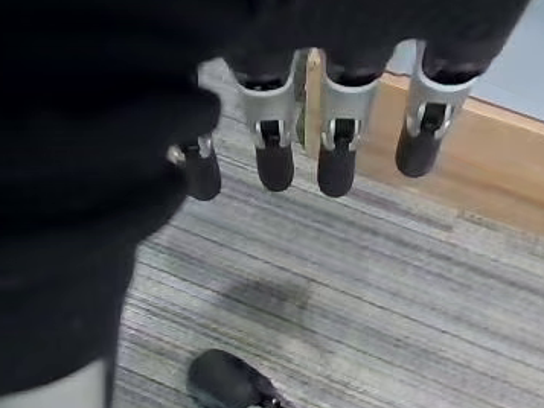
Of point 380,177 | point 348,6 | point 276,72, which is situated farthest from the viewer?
point 380,177

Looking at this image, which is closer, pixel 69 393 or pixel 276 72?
pixel 69 393

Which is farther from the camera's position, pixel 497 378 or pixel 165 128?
pixel 497 378

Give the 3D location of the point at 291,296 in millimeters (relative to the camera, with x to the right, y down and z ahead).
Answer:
(23, 108, 550)

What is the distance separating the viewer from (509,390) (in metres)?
0.526

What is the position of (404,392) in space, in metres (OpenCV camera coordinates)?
(0.148, 0.211, 0.516)

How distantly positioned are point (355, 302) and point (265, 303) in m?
0.107

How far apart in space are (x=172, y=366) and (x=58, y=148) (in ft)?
1.663

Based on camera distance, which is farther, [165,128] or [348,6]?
[348,6]

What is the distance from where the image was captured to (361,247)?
1.919 feet

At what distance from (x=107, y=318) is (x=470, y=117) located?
1.536 feet

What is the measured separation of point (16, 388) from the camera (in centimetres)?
6.5

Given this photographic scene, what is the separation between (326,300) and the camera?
55.2 cm

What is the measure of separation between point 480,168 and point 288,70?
43.2 cm

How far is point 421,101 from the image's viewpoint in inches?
5.66

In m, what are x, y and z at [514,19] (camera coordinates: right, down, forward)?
(0.047, -0.036, 0.097)

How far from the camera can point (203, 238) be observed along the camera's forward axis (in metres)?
0.573

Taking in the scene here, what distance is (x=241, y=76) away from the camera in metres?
0.156

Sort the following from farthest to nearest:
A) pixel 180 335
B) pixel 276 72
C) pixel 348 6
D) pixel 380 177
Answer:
pixel 380 177
pixel 180 335
pixel 276 72
pixel 348 6

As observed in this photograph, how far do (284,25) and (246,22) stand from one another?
0.020 m

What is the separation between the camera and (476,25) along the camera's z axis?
9.5 centimetres

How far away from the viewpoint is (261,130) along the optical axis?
187 millimetres

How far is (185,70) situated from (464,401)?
558 mm
